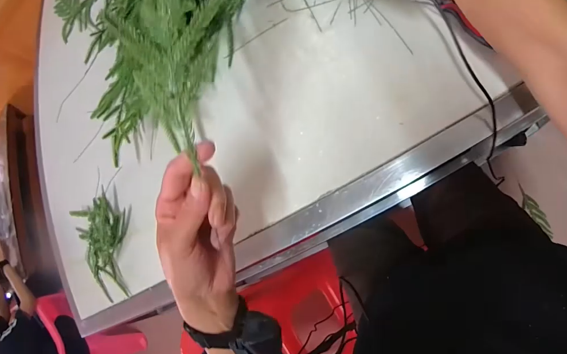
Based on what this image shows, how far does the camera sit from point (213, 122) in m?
0.43

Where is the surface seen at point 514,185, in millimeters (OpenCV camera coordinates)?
(679, 39, 882)

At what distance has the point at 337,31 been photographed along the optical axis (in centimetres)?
37.4

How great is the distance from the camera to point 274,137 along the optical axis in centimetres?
39.8

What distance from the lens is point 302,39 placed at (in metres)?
0.39

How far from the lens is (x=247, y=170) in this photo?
40.8 centimetres

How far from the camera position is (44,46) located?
68.7 centimetres

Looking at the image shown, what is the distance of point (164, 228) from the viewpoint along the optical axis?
256 millimetres

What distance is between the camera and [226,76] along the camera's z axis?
43.4 centimetres

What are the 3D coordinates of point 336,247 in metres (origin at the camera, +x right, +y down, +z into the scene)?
(0.091, 0.125, 0.614)

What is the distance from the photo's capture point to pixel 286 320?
758mm
